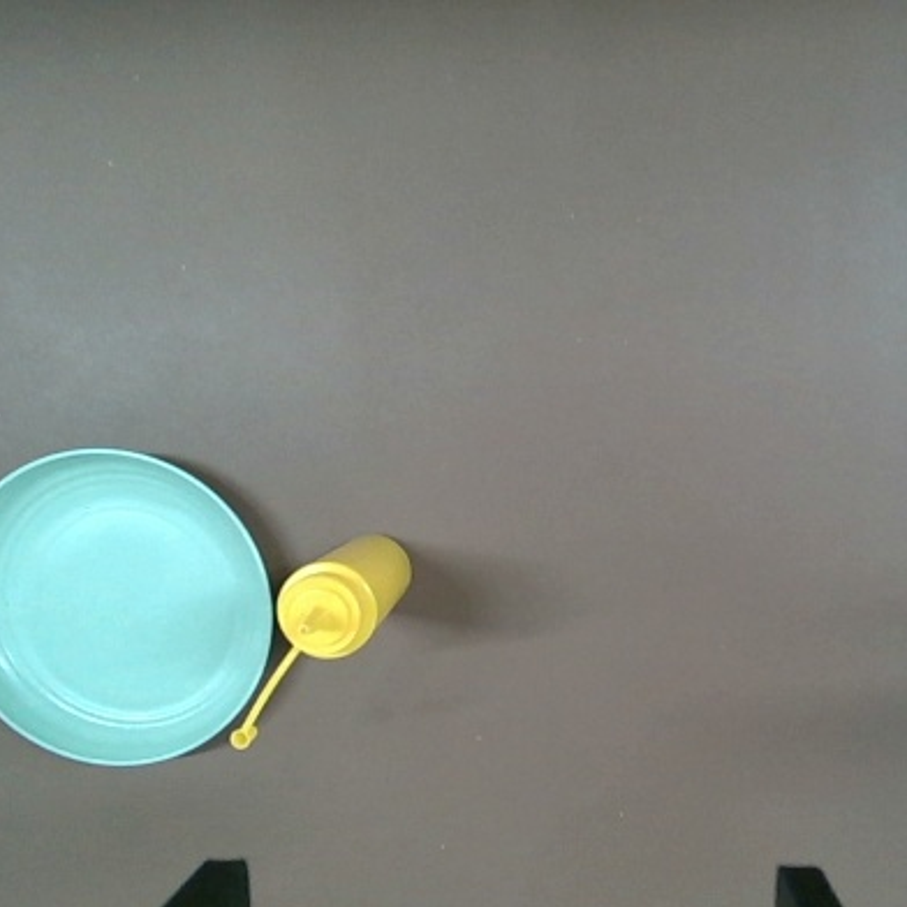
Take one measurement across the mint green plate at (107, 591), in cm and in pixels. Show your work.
True size ≈ 19.7 cm
Opposite edges: (109, 450), (109, 764)
Apparent size = 764 - 450 = 314 px
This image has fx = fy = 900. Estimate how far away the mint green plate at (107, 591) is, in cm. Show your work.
Distance from the camera = focal length · true size / apparent size = 900 · 19.7 / 314 = 56.5 cm
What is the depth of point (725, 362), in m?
0.553
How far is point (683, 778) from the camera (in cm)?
59.3
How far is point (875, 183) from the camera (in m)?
0.538
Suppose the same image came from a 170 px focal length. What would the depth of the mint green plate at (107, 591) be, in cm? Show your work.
Distance from the camera = focal length · true size / apparent size = 170 · 19.7 / 314 = 10.7 cm
